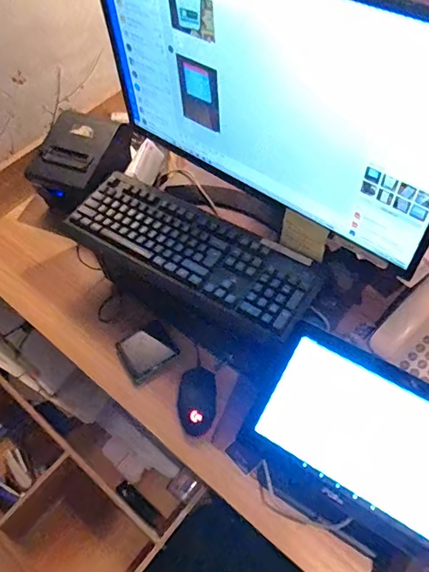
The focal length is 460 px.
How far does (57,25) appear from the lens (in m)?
0.889

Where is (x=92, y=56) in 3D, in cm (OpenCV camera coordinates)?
(-25.8, -48.6, 96.9)

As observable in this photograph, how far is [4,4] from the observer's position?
800 mm

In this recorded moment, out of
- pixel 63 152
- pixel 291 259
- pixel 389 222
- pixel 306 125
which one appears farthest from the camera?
pixel 63 152

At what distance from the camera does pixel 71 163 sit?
2.946 feet

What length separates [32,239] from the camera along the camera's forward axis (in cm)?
96.3

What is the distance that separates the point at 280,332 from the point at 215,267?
145 millimetres

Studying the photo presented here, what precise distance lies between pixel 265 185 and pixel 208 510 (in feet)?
1.721

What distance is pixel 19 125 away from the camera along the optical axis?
0.954 metres

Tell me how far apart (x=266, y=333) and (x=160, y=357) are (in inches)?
7.98

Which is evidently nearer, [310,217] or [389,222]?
[389,222]

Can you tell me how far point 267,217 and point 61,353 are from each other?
48.1 cm

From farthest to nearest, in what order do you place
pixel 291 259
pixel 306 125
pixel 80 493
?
pixel 80 493 > pixel 291 259 > pixel 306 125

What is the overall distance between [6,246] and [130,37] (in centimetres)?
51.7

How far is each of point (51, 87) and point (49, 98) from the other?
0.022 meters

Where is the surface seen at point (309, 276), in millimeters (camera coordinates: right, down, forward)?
(142, -15, 685)

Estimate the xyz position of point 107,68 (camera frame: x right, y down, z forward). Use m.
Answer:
(-0.234, -0.477, 1.002)

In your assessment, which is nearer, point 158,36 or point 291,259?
point 158,36

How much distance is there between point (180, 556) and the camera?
0.720m

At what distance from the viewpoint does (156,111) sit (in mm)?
742

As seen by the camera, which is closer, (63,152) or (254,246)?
(254,246)

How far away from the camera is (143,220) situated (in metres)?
0.774

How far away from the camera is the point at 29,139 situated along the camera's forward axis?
980 mm
